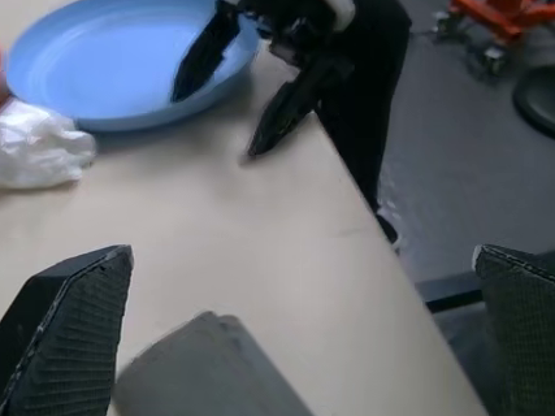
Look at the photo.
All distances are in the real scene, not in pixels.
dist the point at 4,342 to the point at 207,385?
138 millimetres.

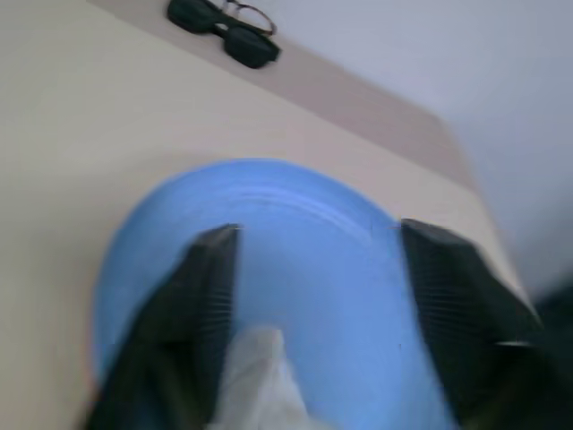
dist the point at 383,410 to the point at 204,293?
158 millimetres.

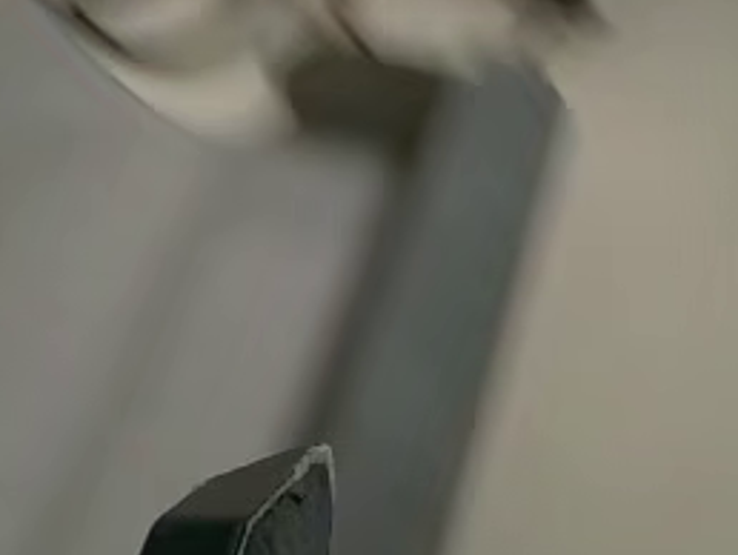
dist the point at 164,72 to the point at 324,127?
47 millimetres.

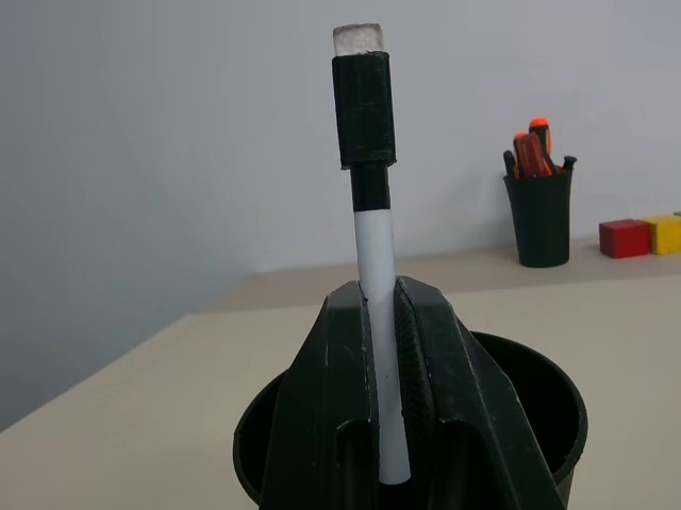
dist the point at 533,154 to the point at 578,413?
487 millimetres.

